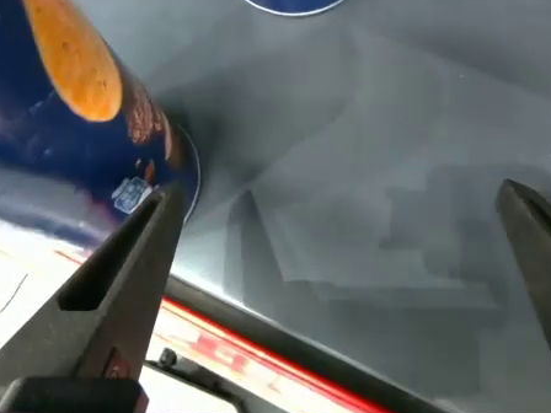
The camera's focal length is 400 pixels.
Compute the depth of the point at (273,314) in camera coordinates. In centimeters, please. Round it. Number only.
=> 15
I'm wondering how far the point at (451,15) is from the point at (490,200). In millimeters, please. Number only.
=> 91
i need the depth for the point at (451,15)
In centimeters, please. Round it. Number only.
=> 18
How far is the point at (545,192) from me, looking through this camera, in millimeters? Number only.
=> 154
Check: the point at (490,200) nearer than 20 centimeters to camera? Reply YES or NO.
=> YES
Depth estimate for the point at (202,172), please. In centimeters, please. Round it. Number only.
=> 17
